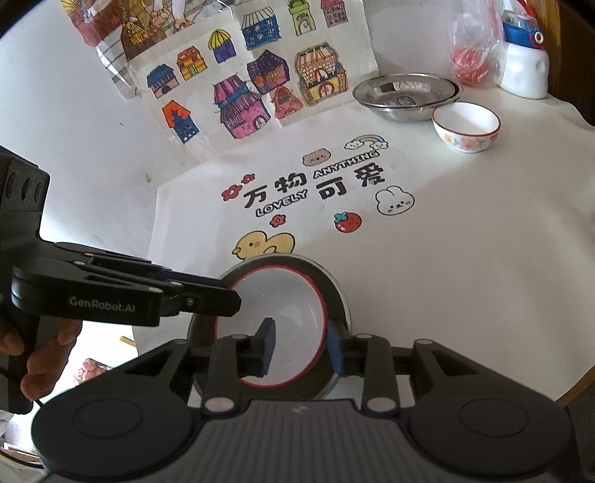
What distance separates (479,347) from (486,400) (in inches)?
5.85

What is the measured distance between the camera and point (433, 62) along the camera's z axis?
0.368 metres

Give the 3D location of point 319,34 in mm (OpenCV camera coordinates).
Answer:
(29, -343, 320)

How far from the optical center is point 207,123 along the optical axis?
0.403m

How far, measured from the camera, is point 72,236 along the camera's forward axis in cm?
48.9

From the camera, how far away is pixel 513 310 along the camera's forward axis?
167 mm

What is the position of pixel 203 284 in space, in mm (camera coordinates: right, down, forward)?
(-66, 18, 178)

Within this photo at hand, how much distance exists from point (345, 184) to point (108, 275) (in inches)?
10.03

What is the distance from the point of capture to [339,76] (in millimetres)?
377

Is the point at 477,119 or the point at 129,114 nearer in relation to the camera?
the point at 477,119

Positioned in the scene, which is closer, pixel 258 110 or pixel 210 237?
pixel 210 237

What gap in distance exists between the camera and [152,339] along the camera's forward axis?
0.275 metres

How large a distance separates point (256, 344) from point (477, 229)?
0.223m

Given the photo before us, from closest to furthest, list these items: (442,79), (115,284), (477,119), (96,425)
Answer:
(96,425)
(115,284)
(477,119)
(442,79)

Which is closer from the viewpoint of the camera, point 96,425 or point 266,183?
point 96,425

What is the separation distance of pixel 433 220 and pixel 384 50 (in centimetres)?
33.2

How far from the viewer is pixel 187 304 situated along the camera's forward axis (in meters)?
0.161

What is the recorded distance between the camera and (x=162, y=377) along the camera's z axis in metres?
0.063

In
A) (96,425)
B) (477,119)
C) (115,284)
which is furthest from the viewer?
(477,119)

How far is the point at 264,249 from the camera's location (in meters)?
0.289

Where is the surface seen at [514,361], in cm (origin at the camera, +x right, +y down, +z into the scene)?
(15.8, 7.7, 14.7)

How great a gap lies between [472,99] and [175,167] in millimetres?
530

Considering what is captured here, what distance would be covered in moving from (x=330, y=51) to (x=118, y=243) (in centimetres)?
59.5
